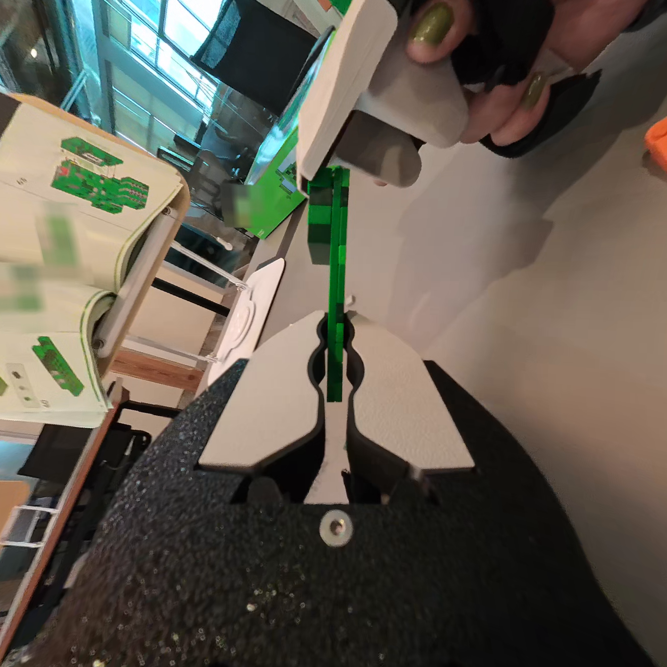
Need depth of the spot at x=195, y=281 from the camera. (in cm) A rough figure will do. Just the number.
357

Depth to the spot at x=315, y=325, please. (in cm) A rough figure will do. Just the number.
11

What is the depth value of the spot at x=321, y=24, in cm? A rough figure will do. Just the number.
320

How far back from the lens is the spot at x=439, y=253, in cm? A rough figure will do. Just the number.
20

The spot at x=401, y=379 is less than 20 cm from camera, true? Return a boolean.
True

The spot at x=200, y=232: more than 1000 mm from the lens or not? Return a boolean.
True

